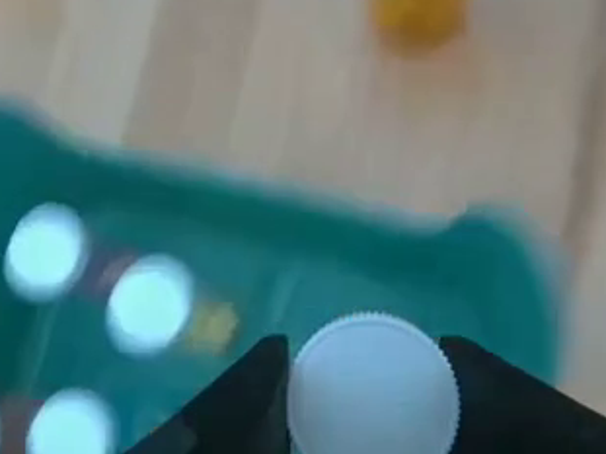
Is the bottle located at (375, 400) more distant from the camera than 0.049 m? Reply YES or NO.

YES

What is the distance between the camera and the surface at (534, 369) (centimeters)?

15.9 cm

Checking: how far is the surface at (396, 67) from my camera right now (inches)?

10.4 in

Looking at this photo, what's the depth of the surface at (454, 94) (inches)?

10.1 in

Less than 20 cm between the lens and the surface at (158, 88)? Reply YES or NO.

NO

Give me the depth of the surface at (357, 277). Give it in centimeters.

24.4 cm

